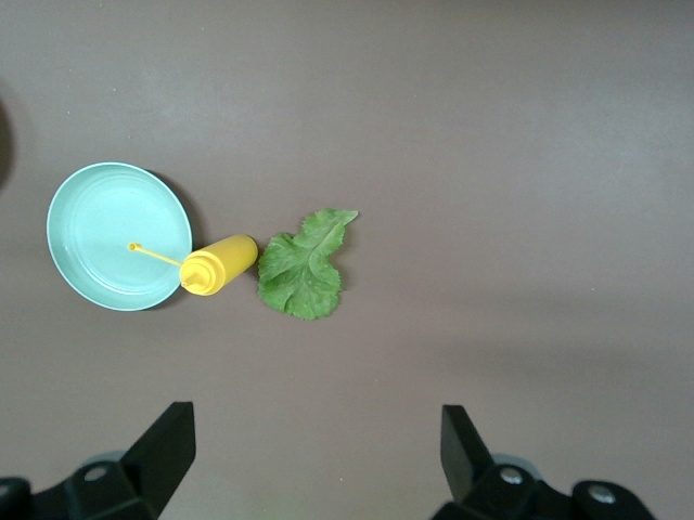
Horizontally in the image, which side of the gripper is the lettuce on?
a: left
b: right
a
With the wrist camera held in place, toward which side should the bottle be moved to centre it horizontally in the image?
a: left
b: right
b
Say the robot moves its gripper 12 centimeters forward in the direction it's pointing. Would the fingertips end up past where they'd be level with the bottle?
a: Yes
b: No
b
Considering only down and up in the image, which one brings the gripper closer to the bottle?
a: up
b: down
a
Can you tell me whether moving the gripper 60 centimeters forward would bring its fingertips beyond the lettuce?
a: Yes
b: No
a
